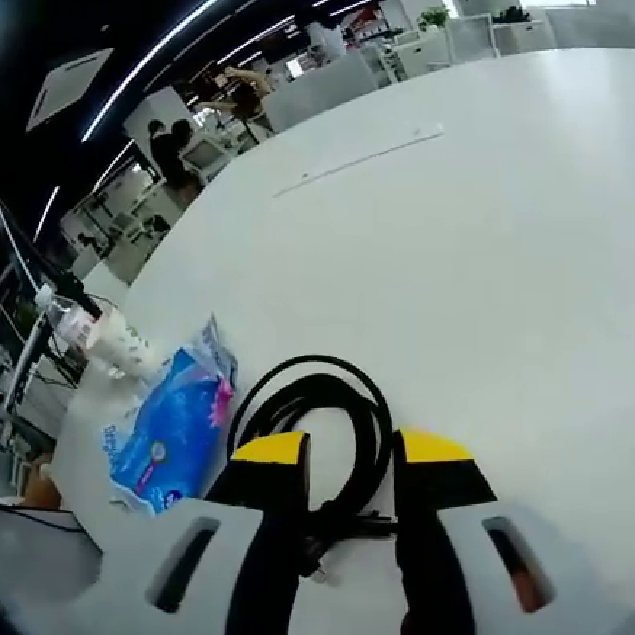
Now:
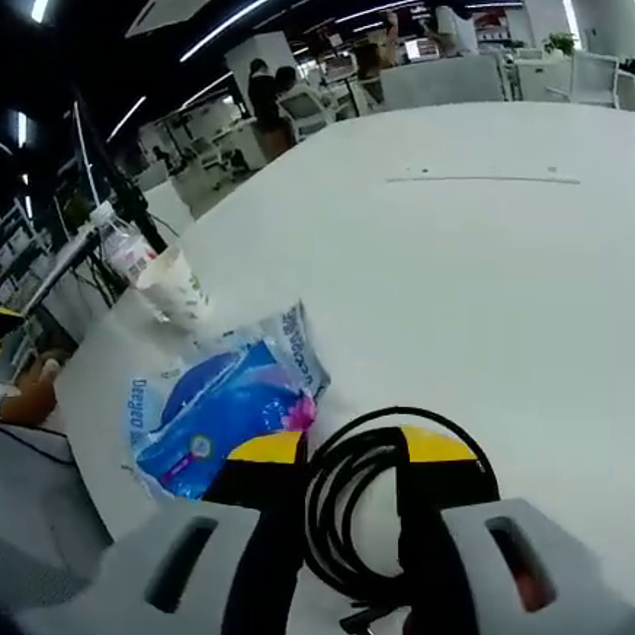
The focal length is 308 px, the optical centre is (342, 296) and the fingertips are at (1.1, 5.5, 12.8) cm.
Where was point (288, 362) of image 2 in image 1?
[207, 361]
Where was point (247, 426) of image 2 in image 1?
[190, 422]
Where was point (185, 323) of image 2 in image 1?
[134, 369]
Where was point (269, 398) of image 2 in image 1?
[200, 393]
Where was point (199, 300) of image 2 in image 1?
[139, 344]
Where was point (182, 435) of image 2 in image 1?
[141, 445]
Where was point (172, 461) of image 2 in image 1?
[139, 471]
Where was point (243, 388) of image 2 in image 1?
[177, 391]
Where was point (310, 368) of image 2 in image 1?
[223, 359]
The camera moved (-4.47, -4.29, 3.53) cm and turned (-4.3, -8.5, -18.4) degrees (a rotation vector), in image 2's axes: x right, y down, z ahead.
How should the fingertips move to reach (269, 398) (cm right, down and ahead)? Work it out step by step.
In image 1: (200, 393)
Lens distortion: large, but it has little effect on this depth
Without the rotation = (200, 393) rotated by (4.3, 8.5, 18.4) degrees = (236, 325)
Parallax in y = 325 - 398 = -73 px
Pixels from centre = 325 - 296 = 29 px
Depth = (focal length * move down - pixels from centre * move ahead) / parallax = (308 * (-4.29) - 29 * 3.53) / (-73) = (-1321.32 - 102.37) / (-73) = -1423.69 / (-73) = 19.5 cm
Right of the camera: about -4.9 cm
Down from the camera: about 6.9 cm
Offset = (right, down, depth) - fingertips = (-4.9, 6.9, 19.5) - (1.1, 5.5, 12.8) = (-6.0, 1.4, 6.7) cm
Between the fingers? no
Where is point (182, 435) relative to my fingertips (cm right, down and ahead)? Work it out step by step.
In image 1: (141, 445)
Lens distortion: large, but it has little effect on this depth
Without the rotation = (141, 445) rotated by (4.3, 8.5, 18.4) degrees = (176, 351)
Parallax in y = 351 - 435 = -84 px
Pixels from centre = 351 - 296 = 55 px
Depth = (focal length * move down - pixels from centre * move ahead) / parallax = (308 * (-4.29) - 55 * 3.53) / (-84) = (-1321.32 - 194.15) / (-84) = -1515.47 / (-84) = 18.0 cm
Right of the camera: about -11.3 cm
Down from the camera: about 9.9 cm
Offset = (right, down, depth) - fingertips = (-11.3, 9.9, 18.0) - (1.1, 5.5, 12.8) = (-12.4, 4.4, 5.2) cm
Between the fingers? no
